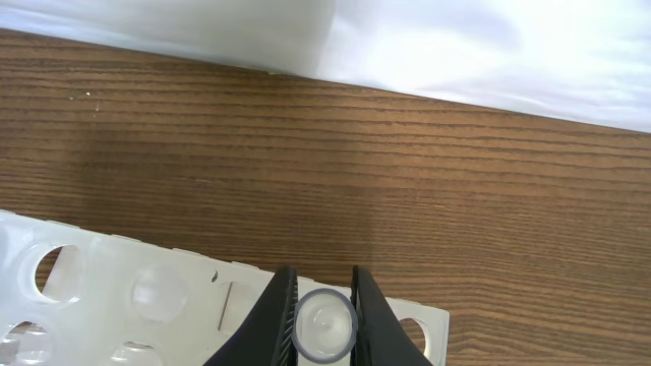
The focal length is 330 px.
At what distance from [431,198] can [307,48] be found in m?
0.135

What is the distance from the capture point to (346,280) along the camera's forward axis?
21.2cm

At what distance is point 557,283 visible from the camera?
0.237 metres

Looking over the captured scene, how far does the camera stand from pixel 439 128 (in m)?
0.256

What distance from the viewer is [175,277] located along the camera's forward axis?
110 millimetres

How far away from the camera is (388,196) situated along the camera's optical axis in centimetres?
23.2

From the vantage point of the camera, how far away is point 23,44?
215 millimetres

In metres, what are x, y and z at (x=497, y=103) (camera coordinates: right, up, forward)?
(0.138, 0.067, 0.265)

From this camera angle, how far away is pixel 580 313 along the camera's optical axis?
9.20 inches

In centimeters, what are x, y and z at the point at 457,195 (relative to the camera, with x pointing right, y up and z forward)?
(9.6, -0.7, 24.2)

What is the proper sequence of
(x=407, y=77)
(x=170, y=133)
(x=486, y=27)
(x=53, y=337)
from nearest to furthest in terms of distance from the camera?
(x=53, y=337) → (x=486, y=27) → (x=170, y=133) → (x=407, y=77)

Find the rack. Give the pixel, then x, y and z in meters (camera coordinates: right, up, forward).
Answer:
(121, 295), at (-0.065, -0.035, 0.105)

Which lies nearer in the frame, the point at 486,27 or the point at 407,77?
the point at 486,27

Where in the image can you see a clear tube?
[324, 325]

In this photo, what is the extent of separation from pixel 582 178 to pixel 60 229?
0.336 metres

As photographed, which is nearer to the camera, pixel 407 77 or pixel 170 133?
pixel 170 133

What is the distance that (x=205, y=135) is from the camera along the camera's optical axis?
0.724ft

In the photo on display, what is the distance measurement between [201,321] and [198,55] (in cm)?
19.0

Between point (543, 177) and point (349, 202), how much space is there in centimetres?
16.1
